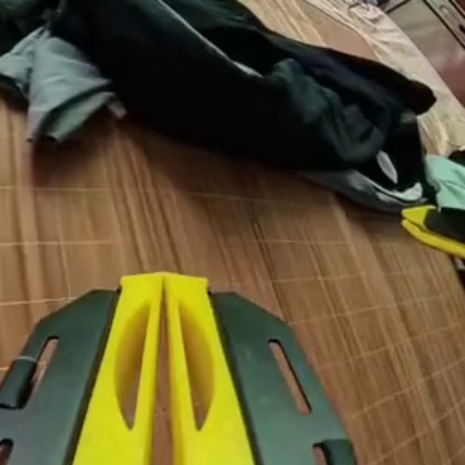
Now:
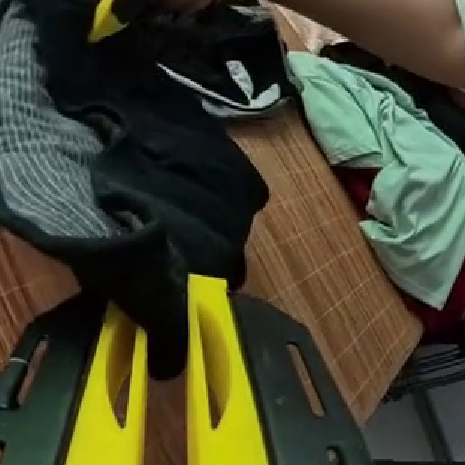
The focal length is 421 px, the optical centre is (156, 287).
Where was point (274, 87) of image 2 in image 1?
[417, 185]
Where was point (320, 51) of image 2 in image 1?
[450, 156]
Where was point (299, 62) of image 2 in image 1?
[435, 164]
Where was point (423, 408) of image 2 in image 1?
out of view
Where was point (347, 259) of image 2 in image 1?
out of view
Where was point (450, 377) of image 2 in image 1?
out of view
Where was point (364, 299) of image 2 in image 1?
out of view
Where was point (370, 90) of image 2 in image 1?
out of view
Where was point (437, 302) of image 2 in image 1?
out of view
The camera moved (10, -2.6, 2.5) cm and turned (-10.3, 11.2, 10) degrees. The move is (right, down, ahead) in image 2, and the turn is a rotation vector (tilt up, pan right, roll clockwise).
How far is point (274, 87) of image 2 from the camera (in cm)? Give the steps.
In image 1: (417, 185)
Lens distortion: too large to triangulate
Depth by eye ≈ 81.4 cm
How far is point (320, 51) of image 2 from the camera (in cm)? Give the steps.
In image 1: (450, 156)
Lens distortion: too large to triangulate
Depth by eye ≈ 120.5 cm
